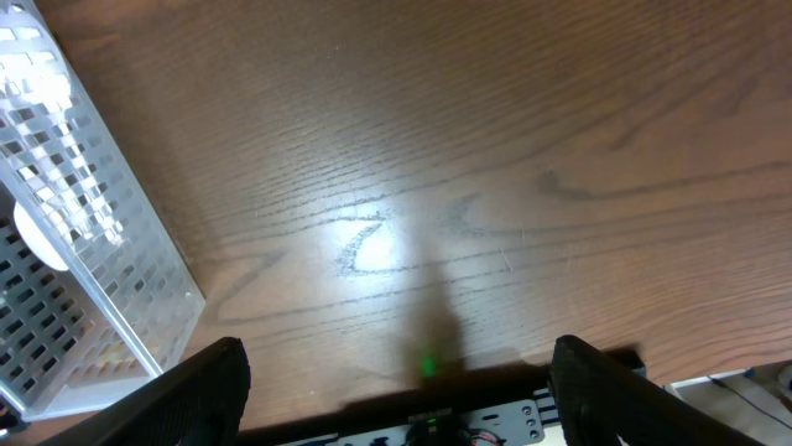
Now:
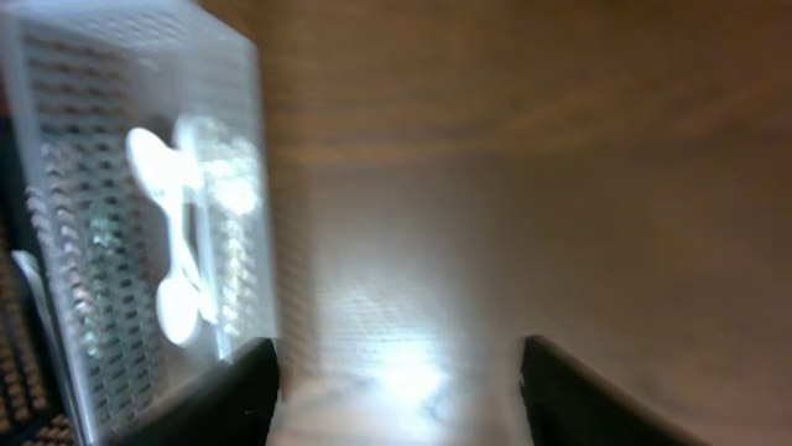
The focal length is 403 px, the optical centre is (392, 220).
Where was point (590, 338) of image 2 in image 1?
[484, 148]
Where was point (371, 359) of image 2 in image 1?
[272, 232]
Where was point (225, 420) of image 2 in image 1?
on the gripper
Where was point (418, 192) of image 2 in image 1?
[249, 26]
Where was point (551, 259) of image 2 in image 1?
[420, 68]
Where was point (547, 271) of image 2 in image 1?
[420, 84]
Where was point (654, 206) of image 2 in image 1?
out of view
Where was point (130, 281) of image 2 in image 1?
out of view
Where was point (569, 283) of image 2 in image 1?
[447, 91]
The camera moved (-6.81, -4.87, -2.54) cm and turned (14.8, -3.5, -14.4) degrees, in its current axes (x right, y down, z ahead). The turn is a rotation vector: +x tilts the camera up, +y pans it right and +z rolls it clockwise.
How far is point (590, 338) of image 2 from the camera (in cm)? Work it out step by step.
In image 1: (484, 148)
Lens distortion: small
With the camera's turn undone = (484, 148) rotated by (-14.8, 3.5, 14.4) degrees = (512, 280)
Shift in x = 512 - 590 = -78 px
Pixels from centre = 512 - 392 = 120 px
Depth = (focal length · move right - pixels from centre · move ahead) / shift = (403 · (-6.81) - 120 · (-2.54)) / (-78) = (-2744.43 - (-304.8)) / (-78) = -2439.63 / (-78) = 31.3 cm
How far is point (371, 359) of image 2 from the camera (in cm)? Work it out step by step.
In image 1: (272, 232)
Lens distortion: small
With the camera's turn undone = (272, 232) rotated by (-14.8, 3.5, 14.4) degrees = (282, 309)
Shift in x = 282 - 371 = -89 px
Pixels from centre = 282 - 392 = -110 px
Depth = (focal length · move right - pixels from centre · move ahead) / shift = (403 · (-6.81) - (-110) · (-2.54)) / (-89) = (-2744.43 - 279.4) / (-89) = -3023.83 / (-89) = 34.0 cm
